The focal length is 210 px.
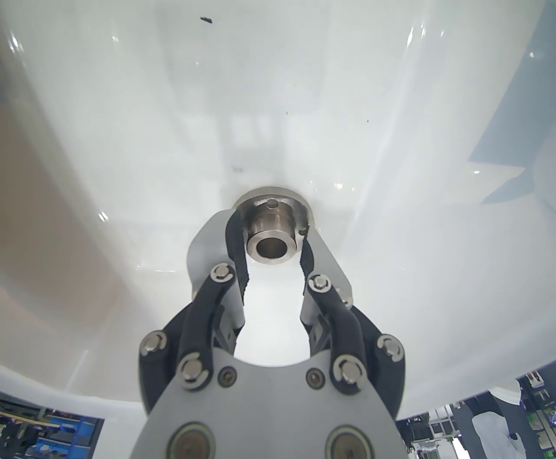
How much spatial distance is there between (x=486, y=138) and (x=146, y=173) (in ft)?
0.617

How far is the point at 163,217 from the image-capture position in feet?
0.444

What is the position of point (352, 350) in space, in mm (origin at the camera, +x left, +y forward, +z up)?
(-26, 65, -37)

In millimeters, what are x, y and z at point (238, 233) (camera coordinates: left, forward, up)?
(17, 110, 0)

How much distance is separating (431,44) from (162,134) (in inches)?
4.98

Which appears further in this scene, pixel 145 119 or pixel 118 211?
pixel 118 211

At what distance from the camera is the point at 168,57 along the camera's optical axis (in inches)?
3.18

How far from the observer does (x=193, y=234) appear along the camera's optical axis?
14.5cm

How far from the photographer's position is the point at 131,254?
15.9 cm

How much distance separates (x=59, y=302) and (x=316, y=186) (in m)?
0.171

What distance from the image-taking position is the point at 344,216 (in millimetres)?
138

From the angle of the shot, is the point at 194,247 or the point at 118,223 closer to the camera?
the point at 194,247

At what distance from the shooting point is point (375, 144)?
0.348 ft

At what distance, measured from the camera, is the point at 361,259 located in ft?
0.549

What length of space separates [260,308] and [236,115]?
0.180 m

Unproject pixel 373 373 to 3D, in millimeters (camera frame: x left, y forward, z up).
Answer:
(-33, 65, -46)

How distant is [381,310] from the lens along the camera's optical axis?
22.6 centimetres

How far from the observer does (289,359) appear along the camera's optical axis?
1.095 feet

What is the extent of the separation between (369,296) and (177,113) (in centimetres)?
21.8

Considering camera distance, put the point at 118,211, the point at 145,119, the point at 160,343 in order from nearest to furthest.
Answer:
1. the point at 160,343
2. the point at 145,119
3. the point at 118,211

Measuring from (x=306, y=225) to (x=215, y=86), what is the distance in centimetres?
8.6

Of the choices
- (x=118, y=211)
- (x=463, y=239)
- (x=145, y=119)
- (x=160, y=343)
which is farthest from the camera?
(x=463, y=239)

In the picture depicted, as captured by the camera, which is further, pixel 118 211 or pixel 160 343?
pixel 118 211
